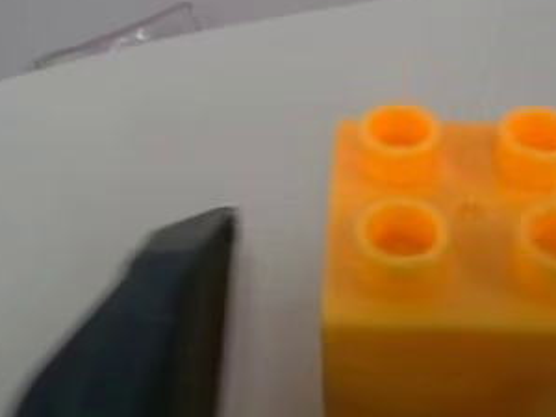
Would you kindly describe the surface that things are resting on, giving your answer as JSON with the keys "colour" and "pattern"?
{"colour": "light grey or white", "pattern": "plain"}
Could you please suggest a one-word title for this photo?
Brick
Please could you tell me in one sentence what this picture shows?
An orange-yellow plastic toy brick with round hollow studs sits on a pale surface at the right, with a blurry dark gripper finger at the lower left and a piece of something clear near the top left.
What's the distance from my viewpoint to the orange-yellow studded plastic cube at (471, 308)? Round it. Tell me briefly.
Close to 7 cm.
